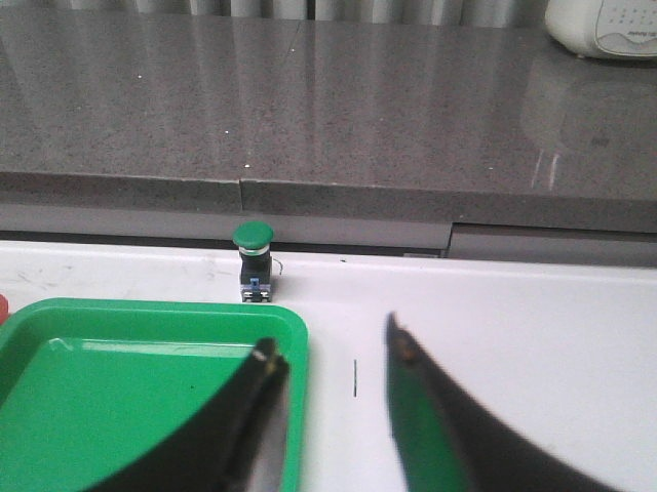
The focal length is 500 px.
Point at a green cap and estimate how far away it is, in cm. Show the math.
Location: (254, 235)
Edge pixels: (233, 235), (272, 235)
Size in pixels = 272 - 233 = 39 px
Real size ≈ 3.6 cm
Distance from the camera = focal length · real size / size in pixels = 500 · 3.6 / 39 = 46.2 cm
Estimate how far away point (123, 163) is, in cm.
53.6
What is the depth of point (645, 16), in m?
0.771
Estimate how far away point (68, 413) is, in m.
0.402
